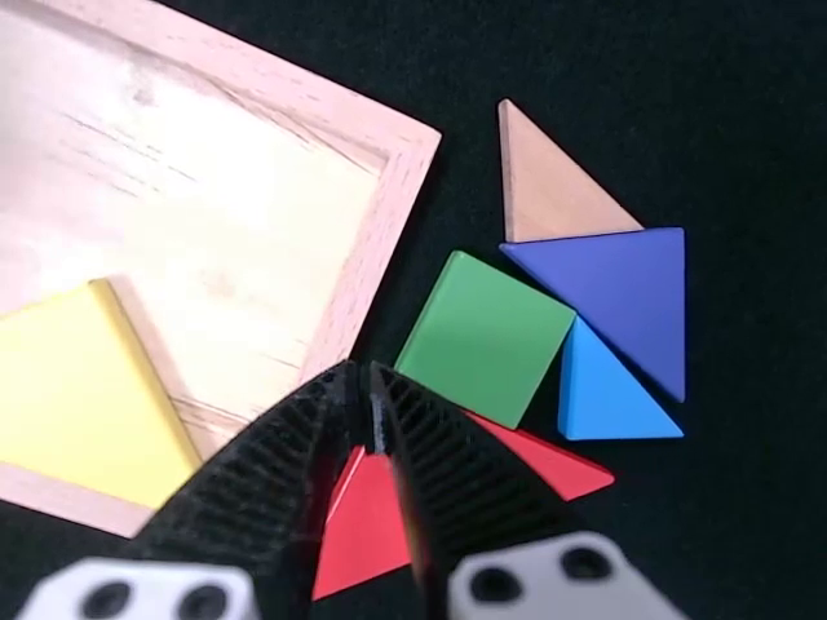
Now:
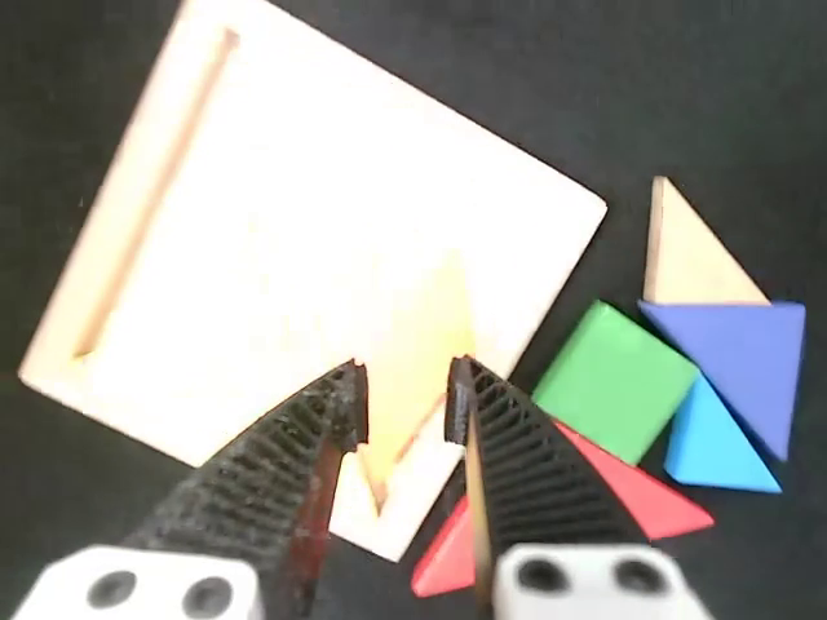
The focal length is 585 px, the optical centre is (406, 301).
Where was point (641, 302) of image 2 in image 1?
[503, 245]
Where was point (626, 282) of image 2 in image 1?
[482, 224]
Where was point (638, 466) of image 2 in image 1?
[525, 431]
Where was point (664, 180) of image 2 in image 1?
[507, 103]
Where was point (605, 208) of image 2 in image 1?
[439, 139]
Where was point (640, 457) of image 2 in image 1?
[520, 419]
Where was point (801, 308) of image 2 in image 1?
[680, 231]
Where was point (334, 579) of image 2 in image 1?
hidden
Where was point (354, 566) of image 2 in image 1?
hidden
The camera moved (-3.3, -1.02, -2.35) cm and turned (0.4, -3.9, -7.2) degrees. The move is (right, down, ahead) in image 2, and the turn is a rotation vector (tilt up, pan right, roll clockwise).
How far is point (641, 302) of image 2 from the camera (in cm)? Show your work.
Match in image 1: (503, 245)
Lens distortion: small
With the camera's turn undone = (503, 245) rotated by (-0.4, 3.9, 7.2) degrees = (550, 264)
Shift in x = 550 − 641 = -91 px
Pixels from centre = 550 − 406 = 144 px
Depth = (focal length × move right − pixels from centre × move ahead) ÷ shift = (585 × (-3.3) − 144 × (-2.35)) ÷ (-91) = (-1930.5 − (-338.4)) ÷ (-91) = -1592.1 ÷ (-91) = 17.5 cm
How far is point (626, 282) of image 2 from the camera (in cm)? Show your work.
Match in image 1: (482, 224)
Lens distortion: small
With the camera's turn undone = (482, 224) rotated by (-0.4, 3.9, 7.2) degrees = (532, 240)
Shift in x = 532 − 626 = -94 px
Pixels from centre = 532 − 406 = 126 px
Depth = (focal length × move right − pixels from centre × move ahead) ÷ shift = (585 × (-3.3) − 126 × (-2.35)) ÷ (-94) = (-1930.5 − (-296.1)) ÷ (-94) = -1634.4 ÷ (-94) = 17.4 cm
